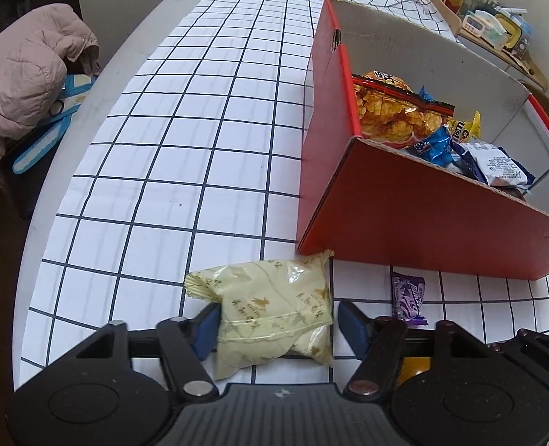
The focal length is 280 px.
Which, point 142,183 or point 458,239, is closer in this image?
point 458,239

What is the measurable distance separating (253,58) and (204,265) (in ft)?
0.88

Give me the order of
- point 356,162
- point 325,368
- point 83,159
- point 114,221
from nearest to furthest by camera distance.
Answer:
point 356,162 < point 325,368 < point 114,221 < point 83,159

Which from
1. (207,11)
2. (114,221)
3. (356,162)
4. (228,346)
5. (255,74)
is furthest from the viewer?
(207,11)

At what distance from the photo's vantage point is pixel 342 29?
22.2 centimetres

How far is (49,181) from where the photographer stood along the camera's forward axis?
19.1cm

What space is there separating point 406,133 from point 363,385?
0.20m

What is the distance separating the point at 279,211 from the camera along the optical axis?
204 mm

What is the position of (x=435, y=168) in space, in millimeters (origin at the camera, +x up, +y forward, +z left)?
(22, 95, -62)

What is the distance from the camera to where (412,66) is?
24.3cm

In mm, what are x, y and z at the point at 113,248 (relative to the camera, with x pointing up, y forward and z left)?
(-17, 174, 112)

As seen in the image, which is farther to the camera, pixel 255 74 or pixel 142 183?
pixel 255 74

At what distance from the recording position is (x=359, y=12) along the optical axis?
0.672 feet

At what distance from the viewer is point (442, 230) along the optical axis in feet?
0.45

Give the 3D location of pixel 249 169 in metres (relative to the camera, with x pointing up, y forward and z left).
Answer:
(0.043, 0.220, 0.020)

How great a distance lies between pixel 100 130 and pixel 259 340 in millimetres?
238

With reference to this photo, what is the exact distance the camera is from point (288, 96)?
27.4cm

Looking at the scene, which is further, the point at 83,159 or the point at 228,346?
the point at 83,159

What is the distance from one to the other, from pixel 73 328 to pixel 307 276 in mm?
157

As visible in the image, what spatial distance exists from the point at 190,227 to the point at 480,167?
0.801 ft

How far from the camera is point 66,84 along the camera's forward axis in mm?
630

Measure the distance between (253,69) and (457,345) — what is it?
1.060ft

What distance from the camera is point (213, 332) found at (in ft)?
0.40
